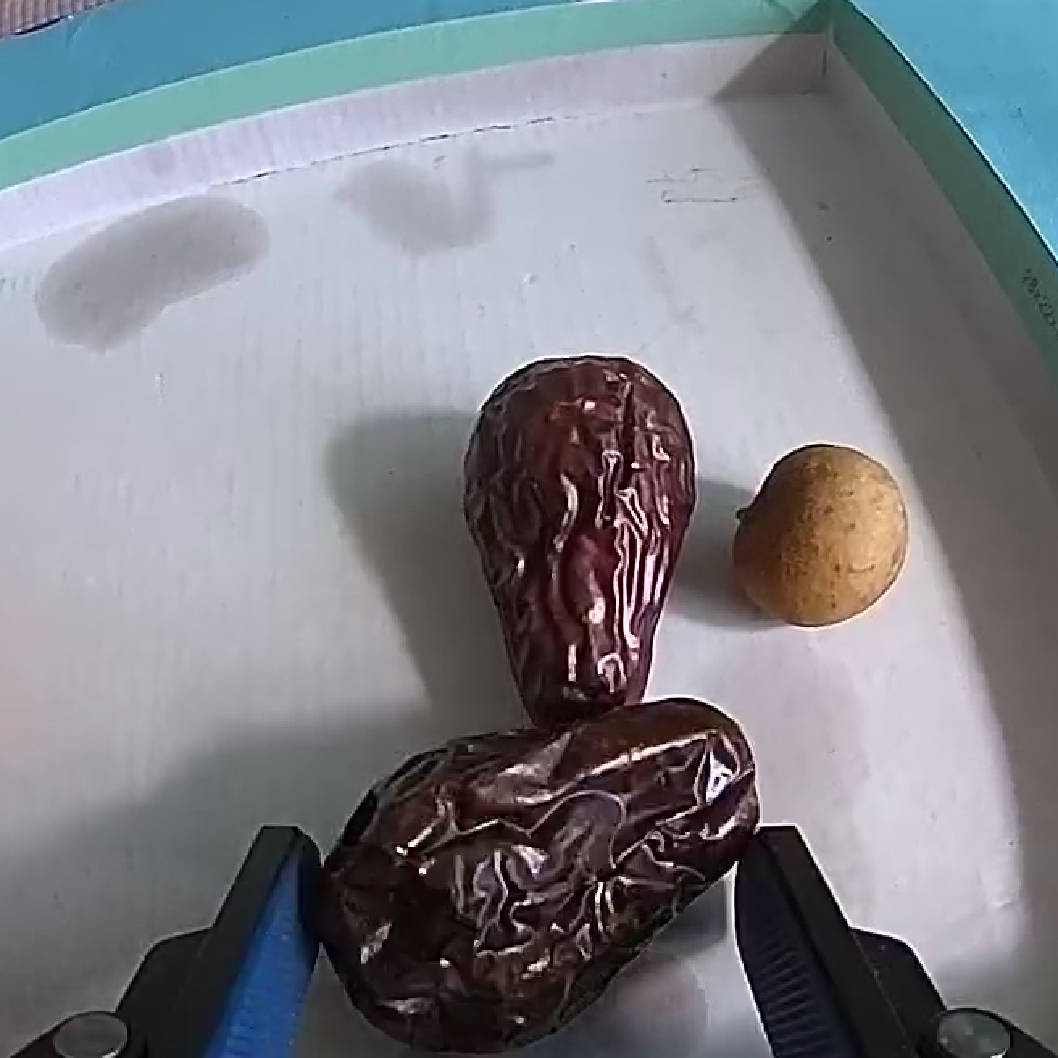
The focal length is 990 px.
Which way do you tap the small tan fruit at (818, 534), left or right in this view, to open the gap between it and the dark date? Right
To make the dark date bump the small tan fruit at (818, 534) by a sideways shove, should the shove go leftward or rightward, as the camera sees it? Rightward
